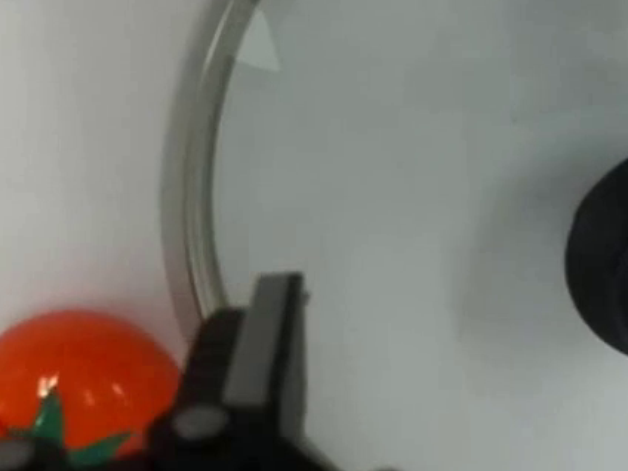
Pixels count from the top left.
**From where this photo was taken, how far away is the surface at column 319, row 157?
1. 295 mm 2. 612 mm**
1.

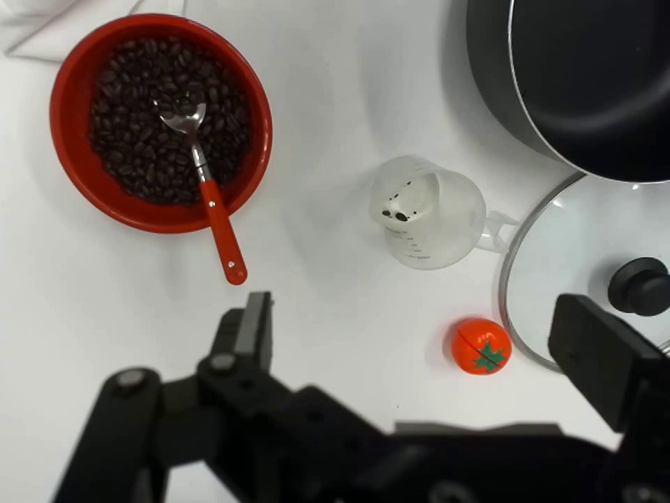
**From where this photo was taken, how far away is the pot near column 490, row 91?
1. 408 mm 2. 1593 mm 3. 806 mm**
1.

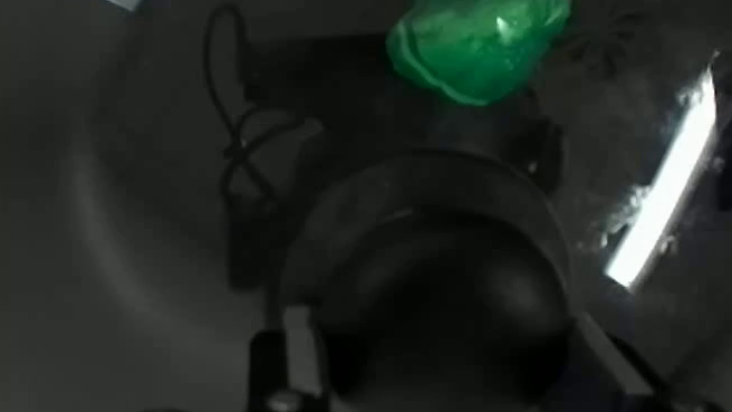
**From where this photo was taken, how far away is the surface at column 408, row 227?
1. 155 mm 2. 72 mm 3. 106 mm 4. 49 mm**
1.

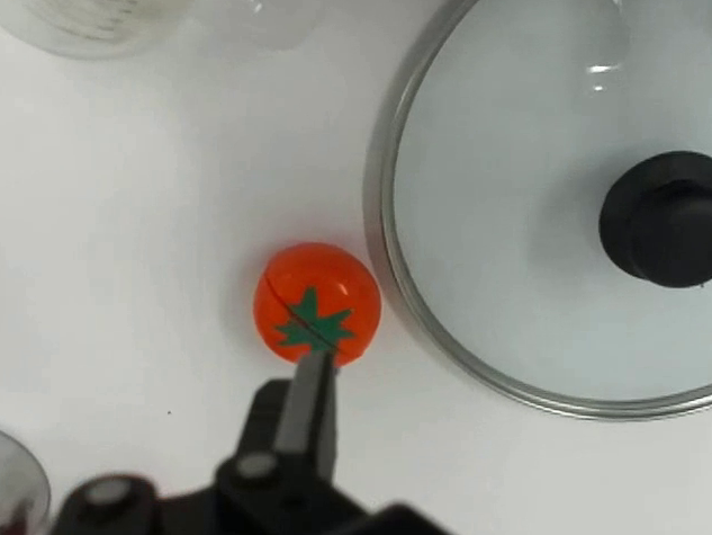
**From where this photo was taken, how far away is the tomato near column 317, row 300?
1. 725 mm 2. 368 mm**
2.

